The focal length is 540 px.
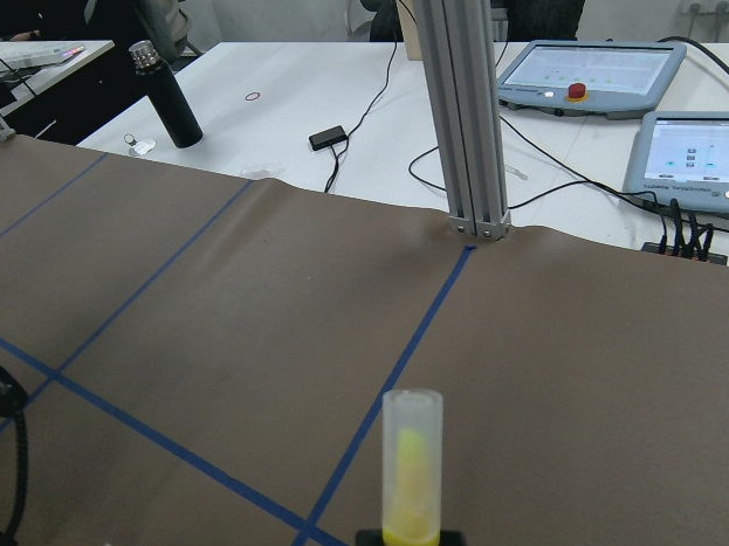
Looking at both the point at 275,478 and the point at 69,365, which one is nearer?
the point at 275,478

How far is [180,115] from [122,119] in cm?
35.0

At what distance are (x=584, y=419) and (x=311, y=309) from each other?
315 mm

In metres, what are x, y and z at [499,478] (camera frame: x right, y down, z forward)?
(0.111, 0.170, 0.446)

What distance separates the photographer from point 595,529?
40.3cm

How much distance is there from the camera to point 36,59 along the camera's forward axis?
6.479 ft

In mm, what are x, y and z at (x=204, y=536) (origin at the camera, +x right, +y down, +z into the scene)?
(-140, 231, 473)

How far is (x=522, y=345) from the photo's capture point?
0.53 meters

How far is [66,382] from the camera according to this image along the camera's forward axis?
0.65 m

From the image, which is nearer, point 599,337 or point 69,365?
point 599,337

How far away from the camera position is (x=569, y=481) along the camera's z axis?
16.96 inches

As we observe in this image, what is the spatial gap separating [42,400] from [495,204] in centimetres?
57.5

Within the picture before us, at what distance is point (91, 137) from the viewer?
4.622ft

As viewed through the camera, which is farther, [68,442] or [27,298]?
[27,298]

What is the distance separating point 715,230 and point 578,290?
27.4cm

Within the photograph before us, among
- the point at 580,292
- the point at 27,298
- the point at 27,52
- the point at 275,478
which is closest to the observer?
the point at 275,478

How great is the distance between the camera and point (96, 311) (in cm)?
73.3

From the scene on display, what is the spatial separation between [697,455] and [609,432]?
0.07 meters

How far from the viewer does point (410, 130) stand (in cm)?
106.5

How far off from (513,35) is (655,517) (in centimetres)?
120.3

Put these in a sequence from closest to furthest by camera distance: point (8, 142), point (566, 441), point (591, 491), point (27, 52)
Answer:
point (591, 491)
point (566, 441)
point (8, 142)
point (27, 52)

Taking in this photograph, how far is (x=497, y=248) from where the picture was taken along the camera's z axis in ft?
2.06

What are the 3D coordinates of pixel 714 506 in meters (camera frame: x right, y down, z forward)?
(0.256, 0.171, 0.393)
